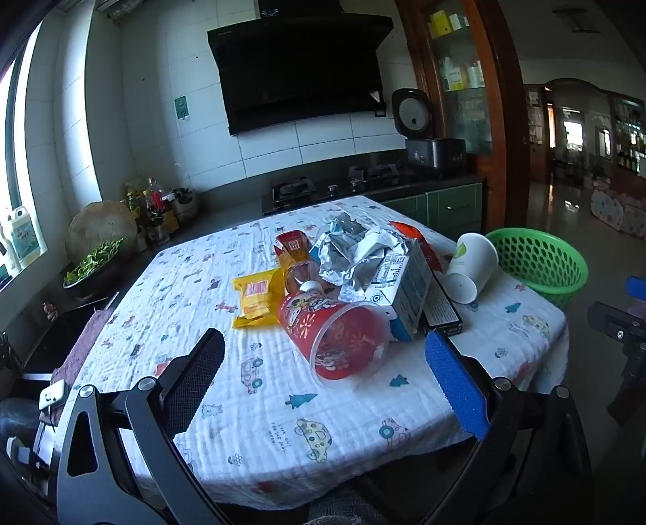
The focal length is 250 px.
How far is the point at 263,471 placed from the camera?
15.2 cm

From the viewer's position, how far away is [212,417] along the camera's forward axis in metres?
0.20

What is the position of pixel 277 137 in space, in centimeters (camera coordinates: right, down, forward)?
(-26.4, -67.6, 123.9)

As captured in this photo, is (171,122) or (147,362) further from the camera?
(171,122)

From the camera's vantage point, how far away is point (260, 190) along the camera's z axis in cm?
132.4

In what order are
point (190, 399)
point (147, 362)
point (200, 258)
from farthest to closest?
point (200, 258)
point (147, 362)
point (190, 399)

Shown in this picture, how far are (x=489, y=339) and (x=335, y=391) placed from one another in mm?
183

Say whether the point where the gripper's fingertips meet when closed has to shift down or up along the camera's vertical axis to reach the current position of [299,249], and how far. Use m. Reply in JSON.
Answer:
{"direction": "up", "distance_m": 0.052}

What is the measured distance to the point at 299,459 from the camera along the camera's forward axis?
0.16 m

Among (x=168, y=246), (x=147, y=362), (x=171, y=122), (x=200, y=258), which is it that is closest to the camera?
(x=147, y=362)

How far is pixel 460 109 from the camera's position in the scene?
1.09 metres

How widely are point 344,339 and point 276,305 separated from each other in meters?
0.12

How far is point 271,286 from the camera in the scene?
323 mm

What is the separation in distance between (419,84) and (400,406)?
1.74m

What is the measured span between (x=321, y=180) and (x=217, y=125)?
2.232 ft

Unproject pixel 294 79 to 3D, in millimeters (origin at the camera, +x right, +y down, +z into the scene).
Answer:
(-160, -945, 1043)

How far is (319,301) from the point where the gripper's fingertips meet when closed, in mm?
115

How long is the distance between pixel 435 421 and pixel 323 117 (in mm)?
1442

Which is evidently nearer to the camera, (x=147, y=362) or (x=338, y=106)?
(x=147, y=362)

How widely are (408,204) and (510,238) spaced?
1.847 ft

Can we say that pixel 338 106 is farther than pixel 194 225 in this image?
Yes

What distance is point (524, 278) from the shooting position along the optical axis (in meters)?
0.50

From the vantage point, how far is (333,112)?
1.20m

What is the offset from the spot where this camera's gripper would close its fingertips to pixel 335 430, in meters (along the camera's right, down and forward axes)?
(0.010, 0.116, 0.054)

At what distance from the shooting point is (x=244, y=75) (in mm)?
967

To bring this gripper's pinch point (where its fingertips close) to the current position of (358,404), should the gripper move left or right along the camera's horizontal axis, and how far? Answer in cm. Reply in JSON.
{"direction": "right", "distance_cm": 3.2}

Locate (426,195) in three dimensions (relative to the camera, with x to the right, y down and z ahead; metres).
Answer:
(0.446, -0.289, 1.012)
